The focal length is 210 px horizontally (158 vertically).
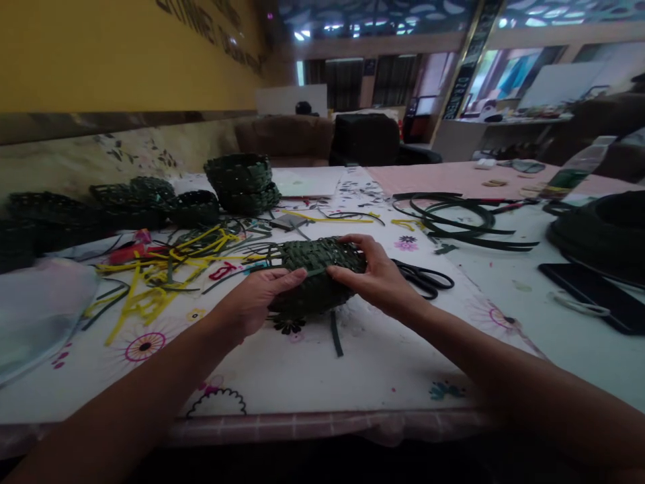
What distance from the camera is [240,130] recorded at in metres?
1.410

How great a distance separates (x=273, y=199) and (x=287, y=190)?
0.502ft

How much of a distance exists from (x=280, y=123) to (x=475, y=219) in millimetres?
1491

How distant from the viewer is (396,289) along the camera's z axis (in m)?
0.228

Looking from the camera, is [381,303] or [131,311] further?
[131,311]

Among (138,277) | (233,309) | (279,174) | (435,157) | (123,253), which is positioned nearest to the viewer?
(233,309)

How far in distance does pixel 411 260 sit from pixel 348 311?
0.668 feet

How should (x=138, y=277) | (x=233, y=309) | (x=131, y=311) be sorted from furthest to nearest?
(x=138, y=277)
(x=131, y=311)
(x=233, y=309)

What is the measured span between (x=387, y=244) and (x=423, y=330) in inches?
12.26

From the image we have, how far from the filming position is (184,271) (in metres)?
0.429

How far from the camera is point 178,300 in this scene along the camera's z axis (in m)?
0.364

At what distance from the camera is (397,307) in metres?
0.223

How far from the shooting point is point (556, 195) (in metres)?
0.711

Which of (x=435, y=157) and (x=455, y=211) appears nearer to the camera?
(x=455, y=211)

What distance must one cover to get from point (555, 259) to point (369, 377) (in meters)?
0.514

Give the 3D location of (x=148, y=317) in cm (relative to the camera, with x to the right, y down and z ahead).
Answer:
(-29.8, 17.2, 33.4)

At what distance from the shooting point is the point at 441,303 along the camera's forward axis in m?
0.355

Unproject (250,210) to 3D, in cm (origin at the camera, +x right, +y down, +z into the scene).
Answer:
(-22.1, -12.8, 63.5)

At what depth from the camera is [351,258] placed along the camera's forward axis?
0.288 m

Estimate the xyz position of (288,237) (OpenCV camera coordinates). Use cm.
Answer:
(-9.1, -1.7, 54.7)

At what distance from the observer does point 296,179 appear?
91.9 centimetres

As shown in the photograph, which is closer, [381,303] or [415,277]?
[381,303]

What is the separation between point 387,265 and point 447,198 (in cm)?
65.1
